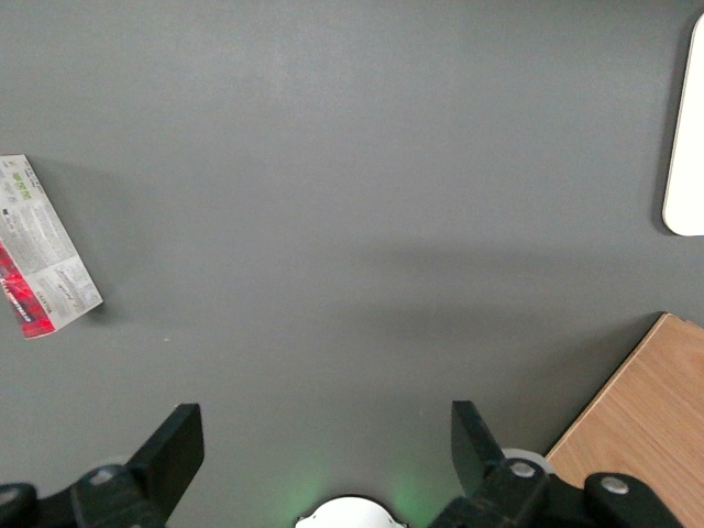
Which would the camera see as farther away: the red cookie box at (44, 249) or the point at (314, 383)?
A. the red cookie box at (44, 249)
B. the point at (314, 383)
B. the point at (314, 383)
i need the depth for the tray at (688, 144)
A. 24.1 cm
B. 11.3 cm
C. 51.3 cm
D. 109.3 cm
C. 51.3 cm
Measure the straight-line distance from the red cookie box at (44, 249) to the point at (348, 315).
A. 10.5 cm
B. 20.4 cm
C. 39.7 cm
C. 39.7 cm
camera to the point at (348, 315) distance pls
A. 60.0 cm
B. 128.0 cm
A. 60.0 cm
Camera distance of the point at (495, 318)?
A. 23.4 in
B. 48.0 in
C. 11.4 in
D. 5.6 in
A. 23.4 in
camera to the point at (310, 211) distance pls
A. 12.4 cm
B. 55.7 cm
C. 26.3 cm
B. 55.7 cm
